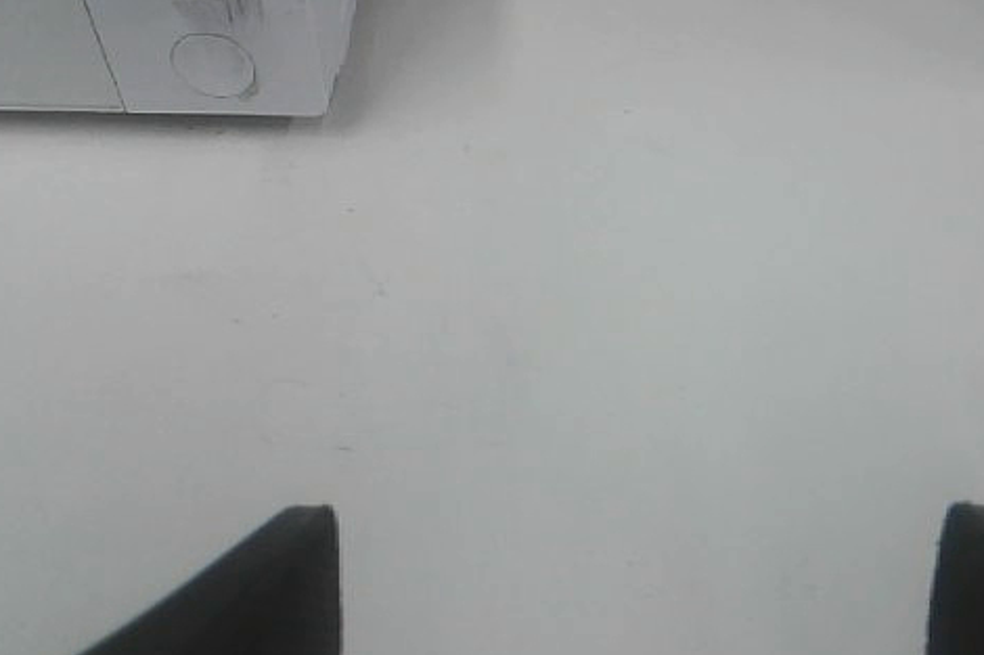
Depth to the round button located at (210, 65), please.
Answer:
About 478 millimeters
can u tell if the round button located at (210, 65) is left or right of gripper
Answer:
Left
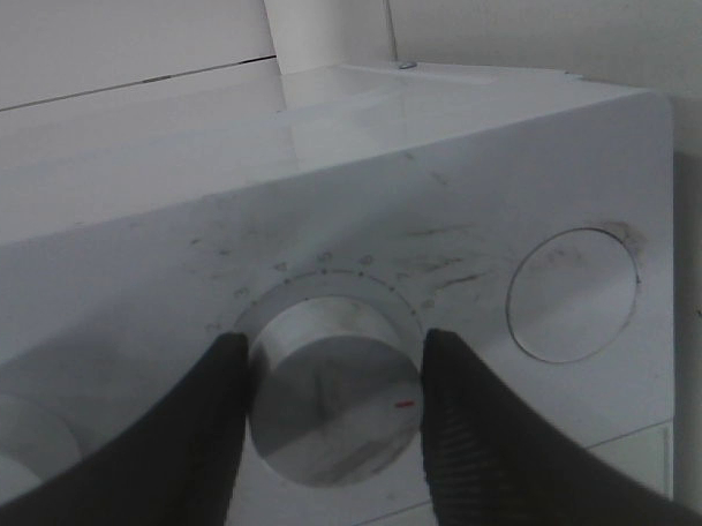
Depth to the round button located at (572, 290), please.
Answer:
About 142 millimeters
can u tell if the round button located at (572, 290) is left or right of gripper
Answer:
Right
